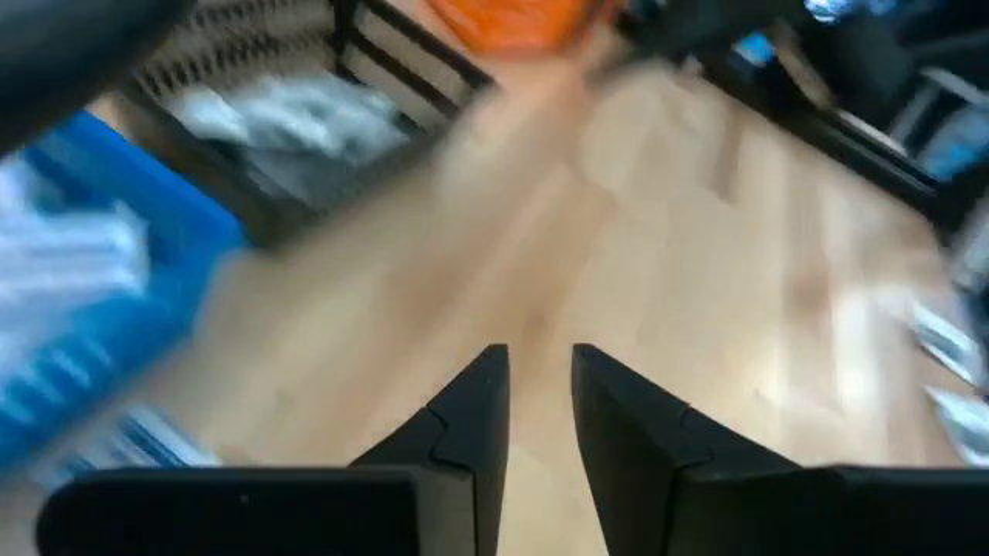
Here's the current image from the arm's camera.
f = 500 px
(1) how much do we shift the wrist sideways to center the fingers on the black tray at [241, 39]
Solution: 14 centimetres left
(2) How much more must the gripper move forward for its fingers to be level with the blue tray at [125, 331]?
Solution: 5 centimetres
(3) By how much should the gripper move forward to bring its tips level with the black tray at [241, 39]?
Solution: 18 centimetres
(4) If the gripper were to line up with the blue tray at [125, 331], would it shift left or right?
Solution: left
(5) In image space from the wrist cam, does the gripper go up or down toward the black tray at [241, 39]?
Solution: up
